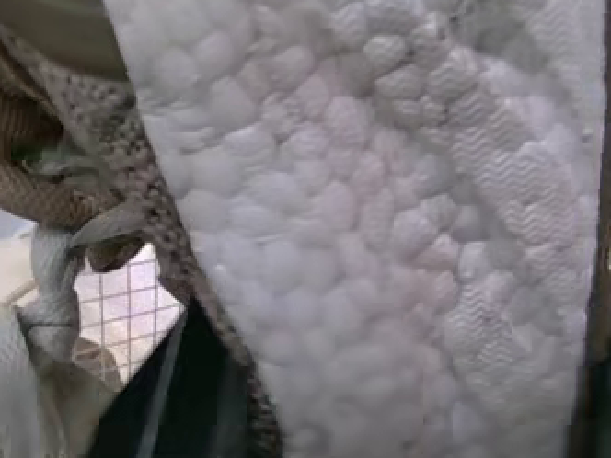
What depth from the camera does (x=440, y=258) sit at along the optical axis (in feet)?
0.203

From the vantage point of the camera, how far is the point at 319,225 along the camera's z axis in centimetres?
6.1

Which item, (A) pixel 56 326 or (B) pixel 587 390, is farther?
(A) pixel 56 326

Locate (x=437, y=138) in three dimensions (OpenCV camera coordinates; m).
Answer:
(0.011, -0.008, 0.060)

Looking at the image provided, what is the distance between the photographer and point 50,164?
95mm

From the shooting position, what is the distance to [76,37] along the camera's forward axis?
65 millimetres

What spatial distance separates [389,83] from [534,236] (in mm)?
18

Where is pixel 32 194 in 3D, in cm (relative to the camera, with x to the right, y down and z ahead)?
(-3.6, -0.5, 9.7)

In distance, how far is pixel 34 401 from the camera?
0.314 ft

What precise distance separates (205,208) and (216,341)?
1.5 centimetres

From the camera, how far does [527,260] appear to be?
62 mm

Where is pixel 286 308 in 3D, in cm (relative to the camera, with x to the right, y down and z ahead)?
(-0.2, 0.7, 6.2)

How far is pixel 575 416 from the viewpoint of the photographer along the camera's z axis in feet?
0.214

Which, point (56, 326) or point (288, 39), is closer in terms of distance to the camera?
point (288, 39)

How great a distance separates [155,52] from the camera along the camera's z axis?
6.0cm

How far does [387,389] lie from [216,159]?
0.025m

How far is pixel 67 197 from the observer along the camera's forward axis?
0.313ft
